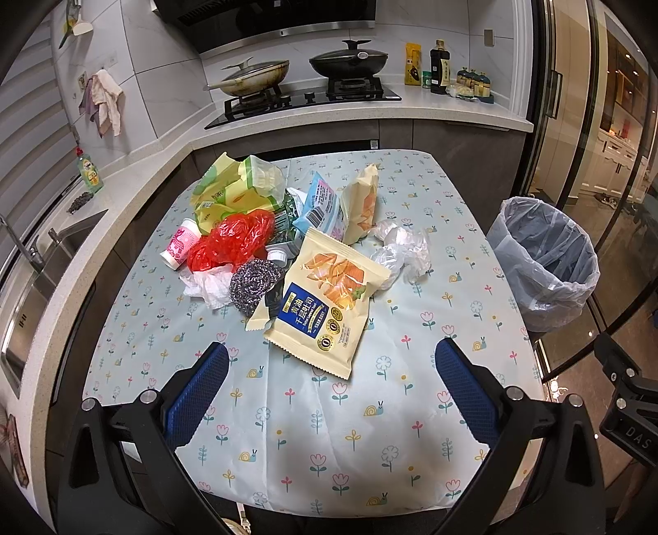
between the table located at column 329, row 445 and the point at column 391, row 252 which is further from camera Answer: the point at column 391, row 252
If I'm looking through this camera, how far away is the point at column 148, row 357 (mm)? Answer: 281 millimetres
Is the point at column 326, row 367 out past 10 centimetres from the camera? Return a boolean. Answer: true
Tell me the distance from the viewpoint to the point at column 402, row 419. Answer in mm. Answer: 207 millimetres
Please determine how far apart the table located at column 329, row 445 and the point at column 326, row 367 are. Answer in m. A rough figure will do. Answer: 0.08 metres
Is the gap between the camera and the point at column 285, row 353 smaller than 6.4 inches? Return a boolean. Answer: false
